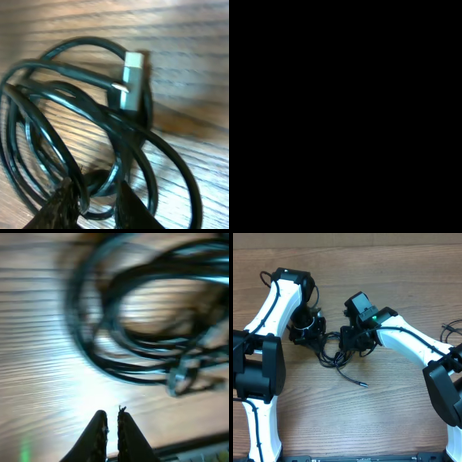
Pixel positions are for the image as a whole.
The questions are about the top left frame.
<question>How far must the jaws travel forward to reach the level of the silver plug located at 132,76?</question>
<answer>1.2 in or so.</answer>
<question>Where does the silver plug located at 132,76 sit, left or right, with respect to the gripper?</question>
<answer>Easy: right.</answer>
